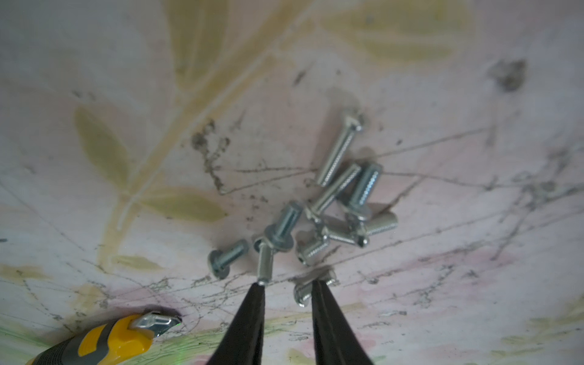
Seen from the camera, the point at (467, 335) lies further off than the point at (373, 312) by about 20 millimetres.
Of the point at (195, 165) and the point at (504, 342), the one nearer the lens is the point at (195, 165).
Of the point at (486, 323) and the point at (407, 352), the camera is closer to the point at (486, 323).
The point at (112, 311) has a depth from the camera of 132 millimetres.
Measured point to point, the point at (486, 323) and the point at (504, 342) are 49 millimetres apart.
The point at (407, 352) and the point at (195, 165) sit about 222 millimetres from each other.
